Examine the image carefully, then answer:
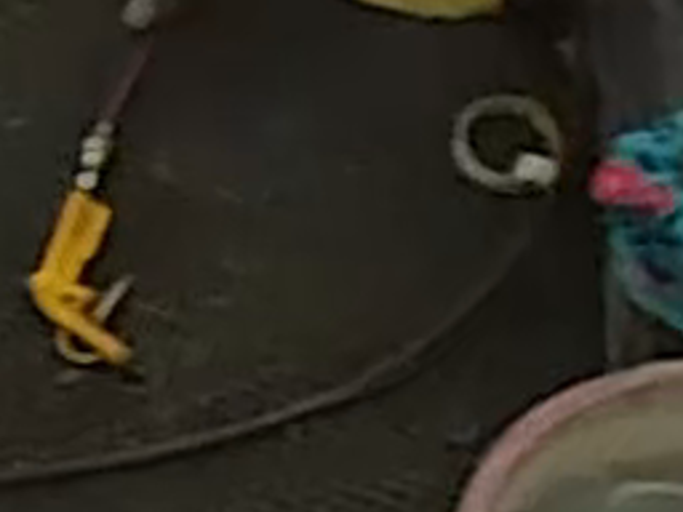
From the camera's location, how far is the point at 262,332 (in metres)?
1.657

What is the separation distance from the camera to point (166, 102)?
5.676 feet

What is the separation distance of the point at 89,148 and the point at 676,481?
566 millimetres

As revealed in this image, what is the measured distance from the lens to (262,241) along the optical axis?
169.7 cm

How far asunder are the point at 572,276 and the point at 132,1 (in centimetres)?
43.1

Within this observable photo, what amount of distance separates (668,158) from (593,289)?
35.4cm

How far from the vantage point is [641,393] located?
1.303m

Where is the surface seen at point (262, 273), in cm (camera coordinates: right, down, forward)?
(-6.3, 1.4, 168.1)

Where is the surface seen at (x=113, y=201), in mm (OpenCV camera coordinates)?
(-184, -44, 1689)

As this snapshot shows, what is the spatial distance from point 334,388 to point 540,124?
0.300 m

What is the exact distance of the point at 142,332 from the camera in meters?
1.642

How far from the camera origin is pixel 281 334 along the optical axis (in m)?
1.655

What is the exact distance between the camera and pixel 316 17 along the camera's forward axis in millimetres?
1788

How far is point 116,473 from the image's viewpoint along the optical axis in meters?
1.568

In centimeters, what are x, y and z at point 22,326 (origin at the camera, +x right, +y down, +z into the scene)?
(-24.7, 5.5, 162.1)

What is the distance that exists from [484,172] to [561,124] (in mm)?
77

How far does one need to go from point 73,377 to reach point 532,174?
1.363 feet

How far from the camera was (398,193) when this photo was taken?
68.13 inches
